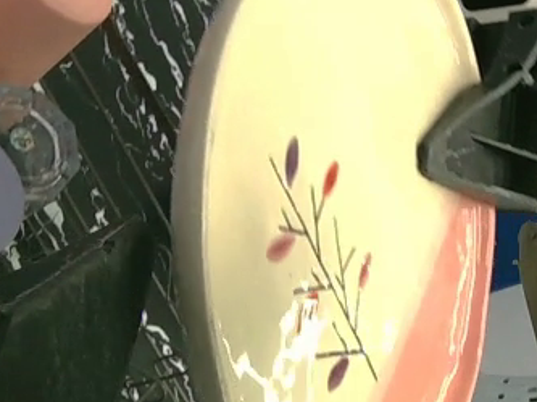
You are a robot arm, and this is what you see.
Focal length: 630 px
**Question:** How far must the fingertips go to be at the salmon-pink plate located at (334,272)? Give it in millimetres.
**Answer:** 55 mm

